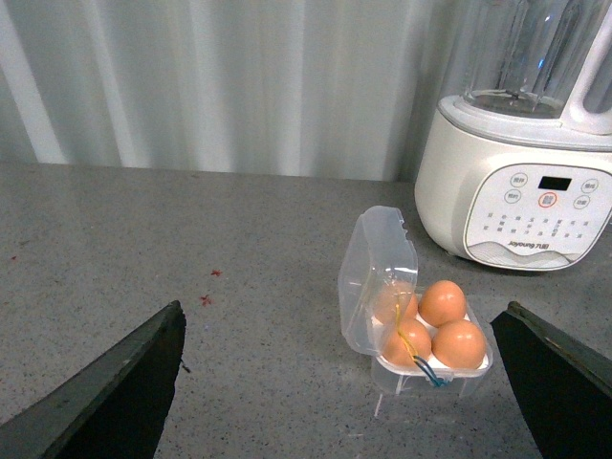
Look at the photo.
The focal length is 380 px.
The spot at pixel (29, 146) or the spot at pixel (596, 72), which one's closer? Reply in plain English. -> Closer: the spot at pixel (596, 72)
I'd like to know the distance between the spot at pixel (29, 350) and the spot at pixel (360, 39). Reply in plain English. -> 0.568 metres
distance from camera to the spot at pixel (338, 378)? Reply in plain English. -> It's 0.327 metres away.
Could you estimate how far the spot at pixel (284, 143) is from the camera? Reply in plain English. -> Close to 0.657 metres.
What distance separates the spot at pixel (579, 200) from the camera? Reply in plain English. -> Estimated at 0.389 metres.
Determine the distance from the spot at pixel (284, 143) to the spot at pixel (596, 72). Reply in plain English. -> Around 0.429 metres.
